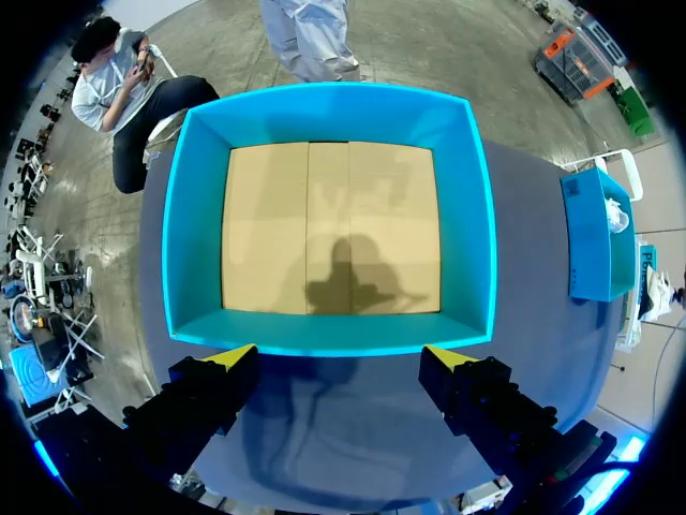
For the point at (492, 120) versus the point at (247, 336), the deeper object is the point at (492, 120).
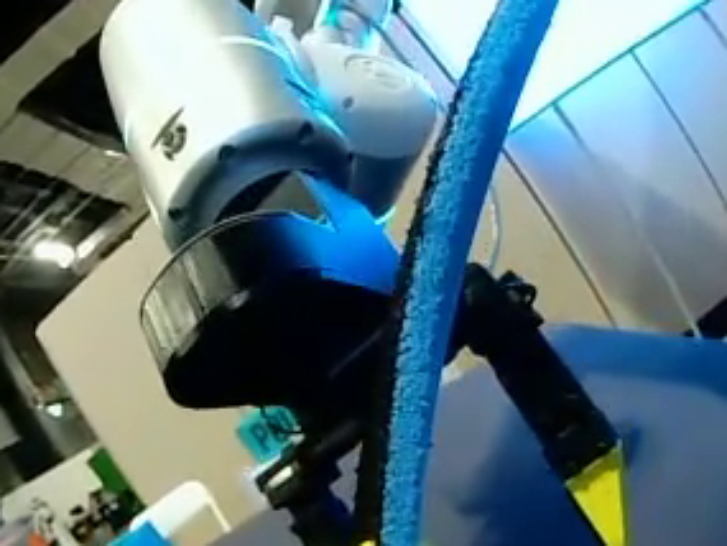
For the point at (450, 215) versus the point at (82, 460), the deeper object is the point at (82, 460).
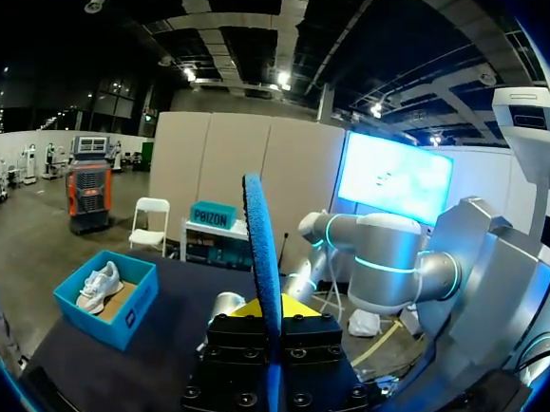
For the point at (396, 201) versus the point at (252, 140), the deeper object is the point at (252, 140).
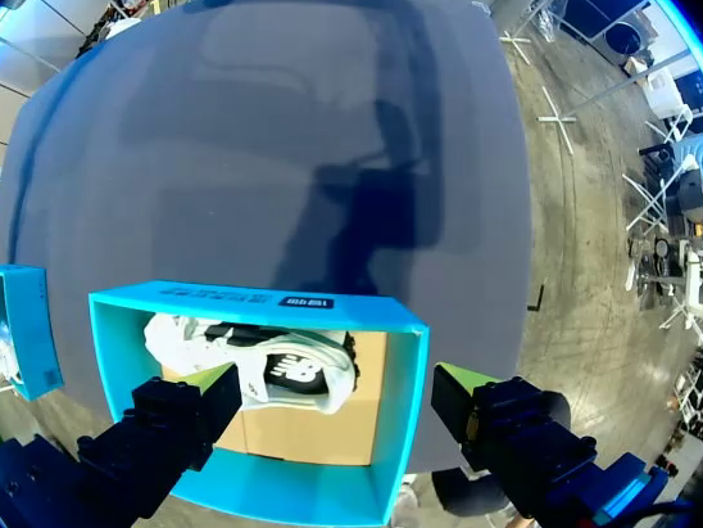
For the point at (558, 252) versus the point at (207, 229), the deeper object is the point at (558, 252).
